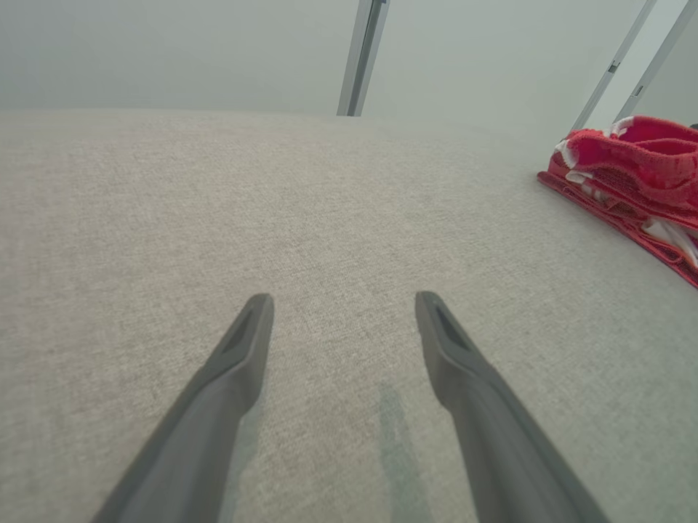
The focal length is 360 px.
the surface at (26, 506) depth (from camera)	3.2 inches
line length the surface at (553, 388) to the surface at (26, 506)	7.1 inches
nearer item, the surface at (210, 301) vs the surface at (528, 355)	the surface at (210, 301)
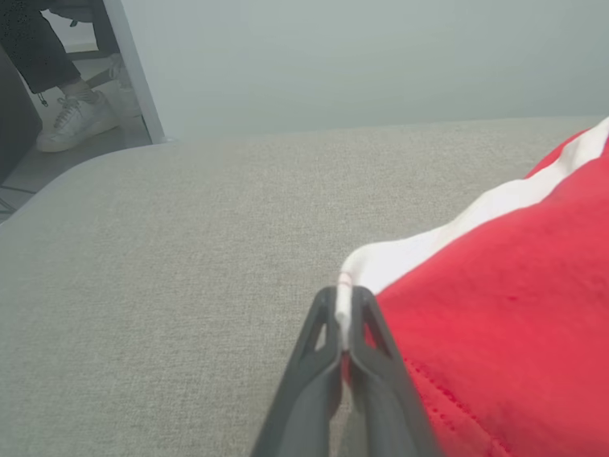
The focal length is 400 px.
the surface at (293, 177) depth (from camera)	13.6 inches
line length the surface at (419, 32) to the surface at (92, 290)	22.6 inches
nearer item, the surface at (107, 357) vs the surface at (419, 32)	the surface at (107, 357)
